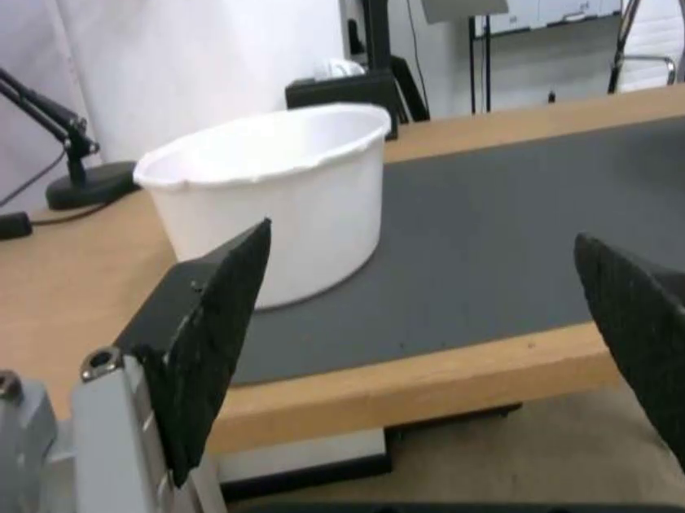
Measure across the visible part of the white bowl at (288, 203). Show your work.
Physical span ~ 18.0 cm
Edges: (169, 239), (381, 175)
Apparent span = sqrt((381 - 169)**2 + (239 - 175)**2) = 221 px
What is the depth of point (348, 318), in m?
0.304
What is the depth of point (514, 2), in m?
2.805
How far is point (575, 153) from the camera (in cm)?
54.8
